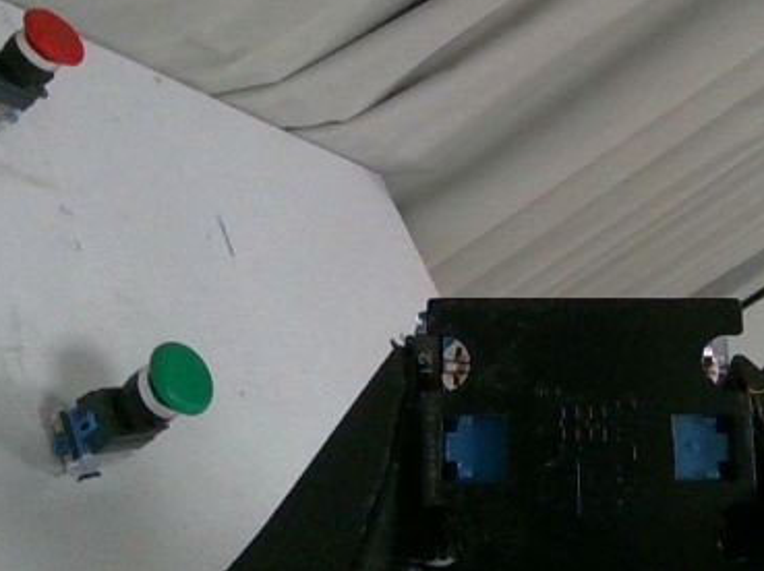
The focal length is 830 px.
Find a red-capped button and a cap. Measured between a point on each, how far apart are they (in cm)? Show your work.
Red-capped button: pixel (54, 40), depth ≈ 45.9 cm
Cap: pixel (179, 373), depth ≈ 39.3 cm
Difference in the image plane ≈ 19.5 cm
Depth difference = 45.9 − 39.3 = 6.6 cm
Straight-line distance = √(difference in the image plane² + depth difference²) = √(19.5² + 6.6²) = 20.6 cm
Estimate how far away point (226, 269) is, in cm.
62.8
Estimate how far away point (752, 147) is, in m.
1.234
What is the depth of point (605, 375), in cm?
8.2
